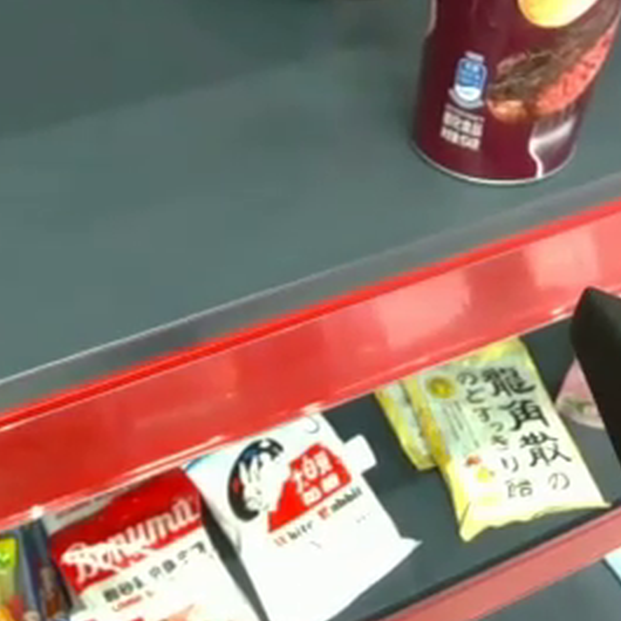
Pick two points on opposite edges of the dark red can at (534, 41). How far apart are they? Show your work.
Physical size ≈ 6.0 cm
Edges: (432, 25), (608, 53)
Apparent size = √((608 - 432)² + (53 - 25)²) = 178 px
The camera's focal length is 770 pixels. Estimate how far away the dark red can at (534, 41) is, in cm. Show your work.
Distance from the camera = focal length · physical size / apparent size = 770 · 6.0 / 178 = 26.0 cm
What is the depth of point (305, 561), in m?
0.609
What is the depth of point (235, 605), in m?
0.592
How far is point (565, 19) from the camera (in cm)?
24.7
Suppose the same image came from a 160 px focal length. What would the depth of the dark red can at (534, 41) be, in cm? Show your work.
Distance from the camera = focal length · physical size / apparent size = 160 · 6.0 / 178 = 5.4 cm
